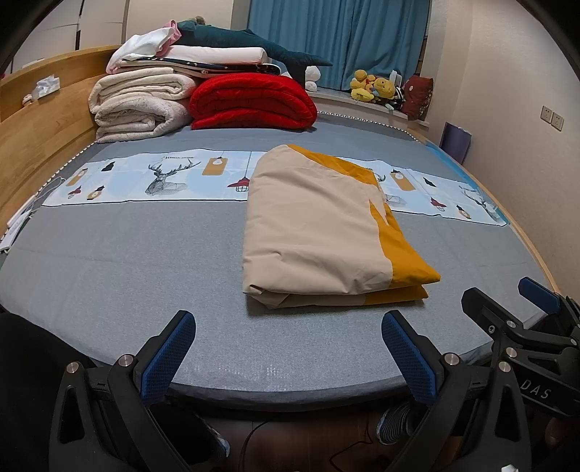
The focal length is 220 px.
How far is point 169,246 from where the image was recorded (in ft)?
1.221

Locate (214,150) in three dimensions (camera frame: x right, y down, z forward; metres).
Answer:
(-0.259, -0.339, 0.698)

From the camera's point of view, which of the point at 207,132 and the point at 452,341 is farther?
the point at 207,132

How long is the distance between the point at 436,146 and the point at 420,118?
16.53 inches

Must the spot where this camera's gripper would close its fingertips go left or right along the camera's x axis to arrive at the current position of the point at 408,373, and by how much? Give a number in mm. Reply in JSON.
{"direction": "right", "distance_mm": 53}

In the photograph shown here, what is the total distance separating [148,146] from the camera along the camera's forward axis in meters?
0.720

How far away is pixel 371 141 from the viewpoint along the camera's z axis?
38.33 inches

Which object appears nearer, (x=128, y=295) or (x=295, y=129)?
(x=128, y=295)

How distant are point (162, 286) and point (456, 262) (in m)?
0.608

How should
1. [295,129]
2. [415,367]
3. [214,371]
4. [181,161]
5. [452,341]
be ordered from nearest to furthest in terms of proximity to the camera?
1. [415,367]
2. [214,371]
3. [452,341]
4. [181,161]
5. [295,129]

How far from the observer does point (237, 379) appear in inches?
9.14

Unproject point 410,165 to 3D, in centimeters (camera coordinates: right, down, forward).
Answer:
(52.6, -35.4, 81.9)

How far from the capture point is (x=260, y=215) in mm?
347

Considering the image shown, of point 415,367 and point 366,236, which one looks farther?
point 366,236

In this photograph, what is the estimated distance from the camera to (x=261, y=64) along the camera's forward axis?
30.11 inches

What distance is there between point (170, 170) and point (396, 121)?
1.504 m

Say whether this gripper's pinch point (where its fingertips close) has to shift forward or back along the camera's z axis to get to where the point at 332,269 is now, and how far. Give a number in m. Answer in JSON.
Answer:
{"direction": "forward", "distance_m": 0.157}

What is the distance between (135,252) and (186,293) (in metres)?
0.152

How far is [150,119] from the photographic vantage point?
29.35 inches

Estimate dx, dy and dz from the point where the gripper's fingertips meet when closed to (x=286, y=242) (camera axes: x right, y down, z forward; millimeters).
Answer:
(-2, -41, 175)

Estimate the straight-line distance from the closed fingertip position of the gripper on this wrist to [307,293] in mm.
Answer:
152

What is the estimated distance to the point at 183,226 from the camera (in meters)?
0.416

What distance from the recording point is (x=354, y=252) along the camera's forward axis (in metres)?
0.304

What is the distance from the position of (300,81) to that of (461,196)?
0.965 metres

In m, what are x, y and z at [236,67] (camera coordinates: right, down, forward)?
(-0.238, -0.813, 0.751)

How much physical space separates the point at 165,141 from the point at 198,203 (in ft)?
1.776

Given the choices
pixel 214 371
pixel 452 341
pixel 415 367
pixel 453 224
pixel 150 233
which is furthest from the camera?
pixel 453 224
